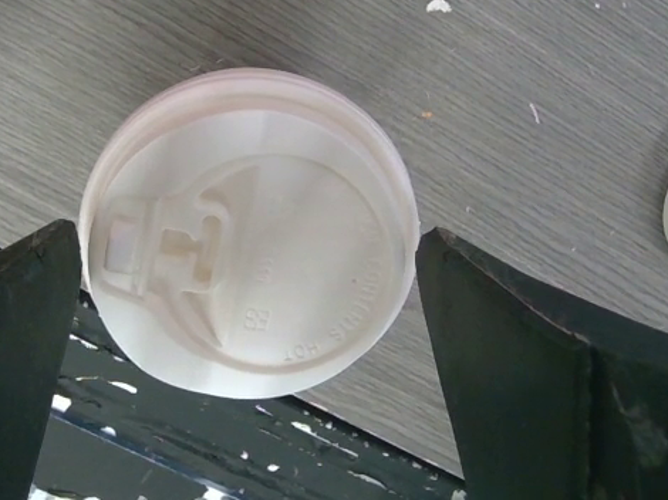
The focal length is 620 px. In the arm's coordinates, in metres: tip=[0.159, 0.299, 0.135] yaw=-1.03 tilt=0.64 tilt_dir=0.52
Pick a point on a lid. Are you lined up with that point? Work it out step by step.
Lid: at (248, 212)
Spot straight below the gripper: (247, 238)
Error right in the image ≈ 0.001 m
Error up in the image ≈ 0.007 m
Image right, in the arm's axes = (cos(yaw), sin(yaw)) = (cos(-1.03), sin(-1.03)) = (0.515, -0.857)
Image up, in the arm's axes = (-sin(yaw), cos(yaw)) = (0.857, 0.515)
Move = error right × image right + error up × image up = 0.001 × (0.515, -0.857) + 0.007 × (0.857, 0.515) = (0.007, 0.003) m
Target = tip + move = (0.159, 0.299) + (0.007, 0.003) = (0.166, 0.302) m
Distance to move = √(0.007² + 0.003²) = 0.008 m
Lined up (within 0.02 m)? 0.008 < 0.02, so yes
